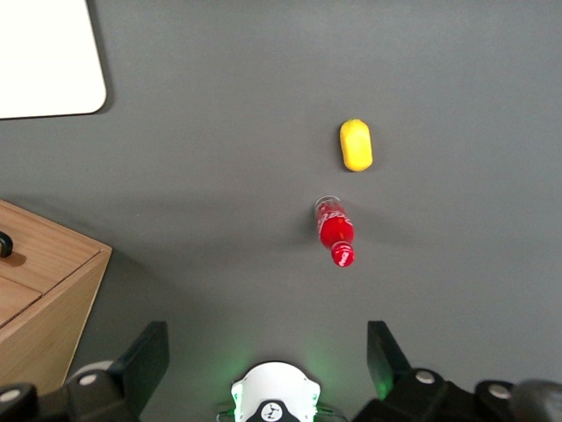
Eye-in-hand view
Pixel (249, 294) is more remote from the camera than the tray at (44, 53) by one hundred forty-one millimetres.
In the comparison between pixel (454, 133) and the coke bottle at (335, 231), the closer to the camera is the coke bottle at (335, 231).
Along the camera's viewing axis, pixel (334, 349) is six hundred ninety-six millimetres out.
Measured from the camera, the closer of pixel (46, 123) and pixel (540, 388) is pixel (540, 388).
